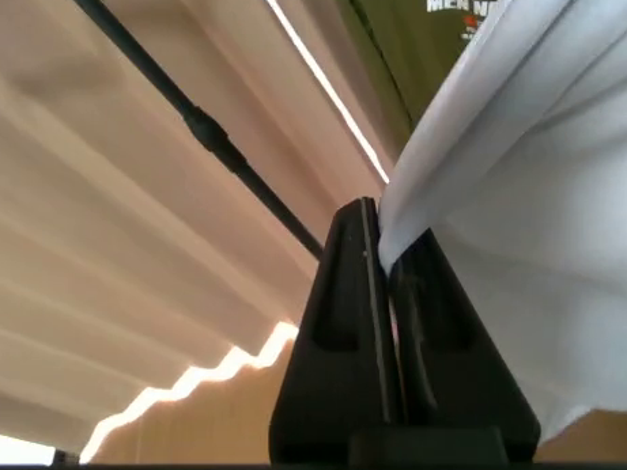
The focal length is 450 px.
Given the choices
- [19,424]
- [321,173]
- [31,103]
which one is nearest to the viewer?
[31,103]

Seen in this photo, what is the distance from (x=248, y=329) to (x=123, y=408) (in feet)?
1.842

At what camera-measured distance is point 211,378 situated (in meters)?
1.401

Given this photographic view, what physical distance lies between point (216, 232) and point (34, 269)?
376 millimetres

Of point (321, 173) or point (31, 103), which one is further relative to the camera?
point (321, 173)

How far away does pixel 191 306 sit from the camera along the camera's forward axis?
44.10 inches

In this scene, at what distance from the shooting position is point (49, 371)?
1220mm

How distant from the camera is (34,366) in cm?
118.5

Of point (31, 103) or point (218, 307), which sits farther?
point (218, 307)

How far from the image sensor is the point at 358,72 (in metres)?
0.733

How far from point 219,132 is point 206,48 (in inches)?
8.71

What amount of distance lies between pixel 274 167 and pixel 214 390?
842mm

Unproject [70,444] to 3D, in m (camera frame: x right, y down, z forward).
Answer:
(-0.814, 0.706, 1.516)

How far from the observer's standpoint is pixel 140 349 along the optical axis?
4.002 feet

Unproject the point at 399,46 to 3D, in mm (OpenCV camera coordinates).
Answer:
(123, -269, 619)

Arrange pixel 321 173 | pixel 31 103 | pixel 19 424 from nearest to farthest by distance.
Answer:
pixel 31 103 → pixel 321 173 → pixel 19 424

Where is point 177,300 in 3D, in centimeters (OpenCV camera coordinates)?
(-32.9, 16.0, 109.2)

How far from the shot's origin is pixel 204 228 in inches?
36.52

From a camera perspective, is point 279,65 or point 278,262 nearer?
point 279,65

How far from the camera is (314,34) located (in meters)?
0.667

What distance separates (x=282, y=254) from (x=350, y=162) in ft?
0.907

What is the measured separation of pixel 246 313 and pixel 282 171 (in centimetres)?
47.3

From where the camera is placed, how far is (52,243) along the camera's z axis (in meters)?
0.890
